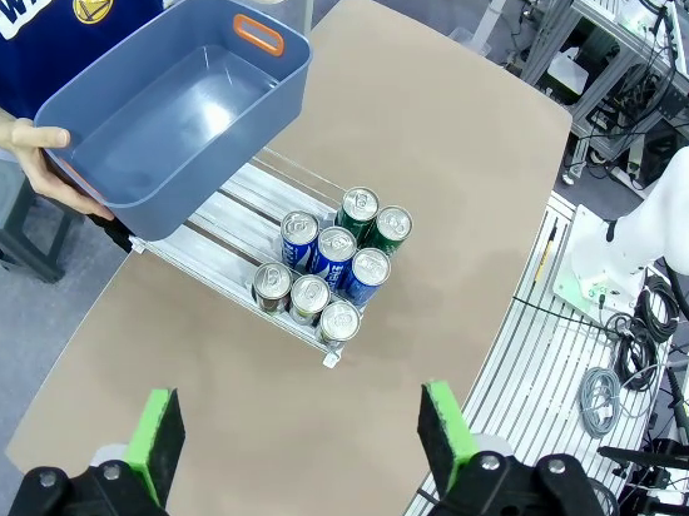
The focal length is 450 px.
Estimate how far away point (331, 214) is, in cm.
70.9
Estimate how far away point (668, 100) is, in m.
1.309
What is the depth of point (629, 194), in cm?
183.5
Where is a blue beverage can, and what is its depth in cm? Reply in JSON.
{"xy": [337, 246], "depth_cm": 52.2}
